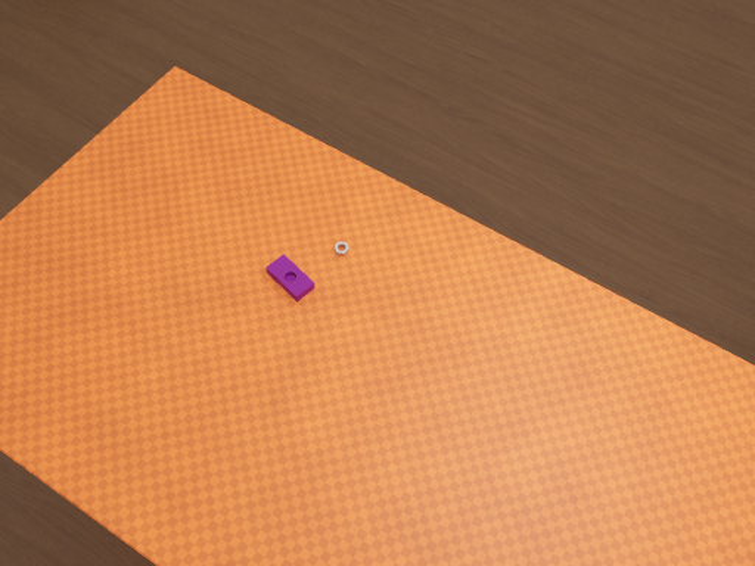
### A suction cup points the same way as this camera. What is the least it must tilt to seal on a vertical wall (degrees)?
About 59°

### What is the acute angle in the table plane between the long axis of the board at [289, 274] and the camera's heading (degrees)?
About 48°

